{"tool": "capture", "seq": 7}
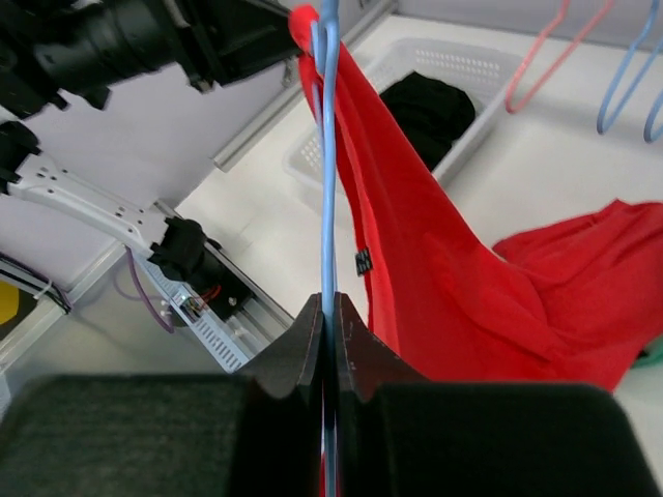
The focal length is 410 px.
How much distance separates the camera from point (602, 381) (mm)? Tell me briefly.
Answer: That's 383 mm.
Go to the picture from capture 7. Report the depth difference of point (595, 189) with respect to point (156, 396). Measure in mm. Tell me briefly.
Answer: Approximately 537 mm.
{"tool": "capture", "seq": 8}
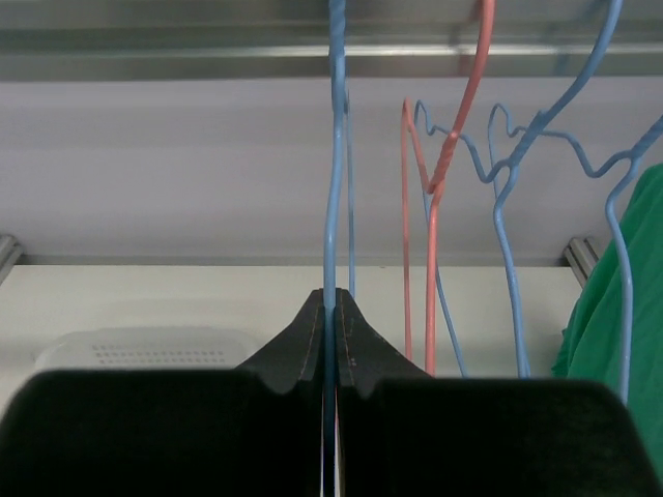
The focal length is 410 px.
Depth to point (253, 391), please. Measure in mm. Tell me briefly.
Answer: 38 mm.
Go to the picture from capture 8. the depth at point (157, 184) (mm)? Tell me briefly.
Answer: That's 611 mm.
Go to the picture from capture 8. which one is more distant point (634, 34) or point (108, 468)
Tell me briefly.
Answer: It would be point (634, 34).
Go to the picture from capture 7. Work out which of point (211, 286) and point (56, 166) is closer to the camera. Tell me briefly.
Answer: It looks like point (56, 166) is nearer.
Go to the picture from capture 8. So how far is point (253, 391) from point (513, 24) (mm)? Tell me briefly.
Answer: Looks like 164 mm.
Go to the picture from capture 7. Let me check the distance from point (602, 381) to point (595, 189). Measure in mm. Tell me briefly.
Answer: Somewhere around 306 mm.
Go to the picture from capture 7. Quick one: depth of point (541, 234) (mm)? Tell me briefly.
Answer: Estimated at 545 mm.
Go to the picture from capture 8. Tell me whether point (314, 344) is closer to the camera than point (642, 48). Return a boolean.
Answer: True
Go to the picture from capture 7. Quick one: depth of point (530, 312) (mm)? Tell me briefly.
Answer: I'd estimate 436 mm.
